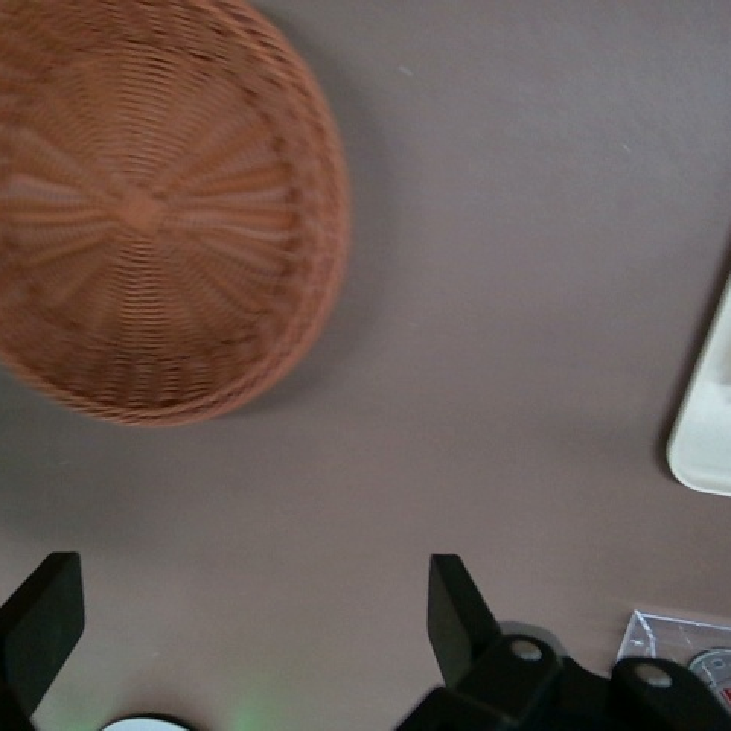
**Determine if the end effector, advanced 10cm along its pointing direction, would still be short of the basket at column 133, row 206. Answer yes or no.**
Yes

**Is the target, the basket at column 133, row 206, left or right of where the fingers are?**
left

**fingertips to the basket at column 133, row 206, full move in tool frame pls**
10.8cm left, 12.7cm up, 28.2cm forward

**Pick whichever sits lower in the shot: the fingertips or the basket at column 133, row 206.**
The fingertips

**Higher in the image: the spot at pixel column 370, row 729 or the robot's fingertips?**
The robot's fingertips

